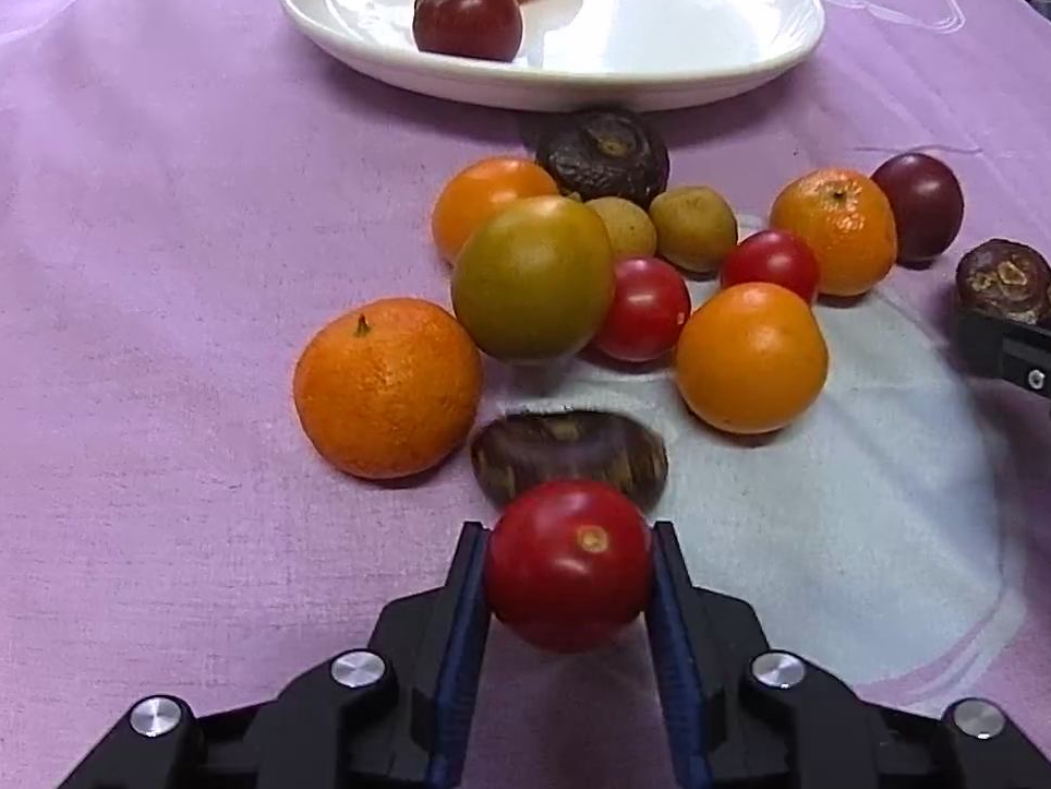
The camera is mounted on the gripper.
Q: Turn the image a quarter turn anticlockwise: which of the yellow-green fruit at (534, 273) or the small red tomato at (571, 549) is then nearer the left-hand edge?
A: The yellow-green fruit.
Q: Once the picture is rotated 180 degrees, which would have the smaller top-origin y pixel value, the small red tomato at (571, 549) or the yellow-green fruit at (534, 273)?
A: The small red tomato.
